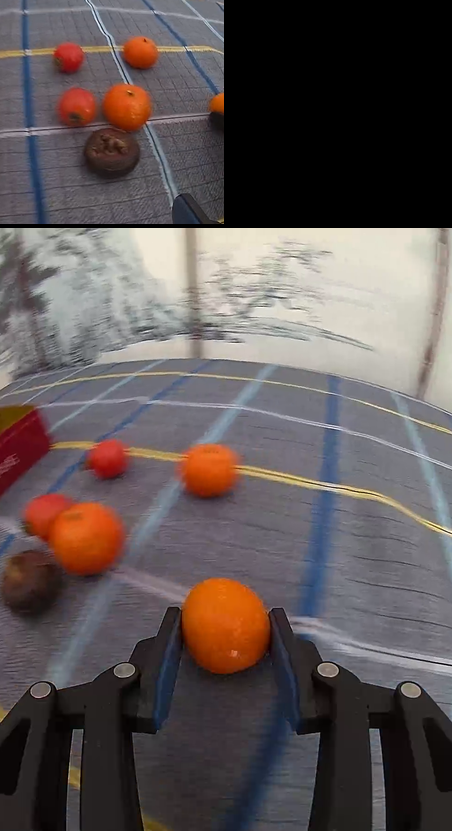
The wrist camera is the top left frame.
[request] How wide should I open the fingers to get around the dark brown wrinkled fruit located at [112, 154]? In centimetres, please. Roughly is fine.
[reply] I'd estimate 4 cm.
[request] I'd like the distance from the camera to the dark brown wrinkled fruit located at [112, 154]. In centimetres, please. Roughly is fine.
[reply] Roughly 17 cm from the viewpoint.
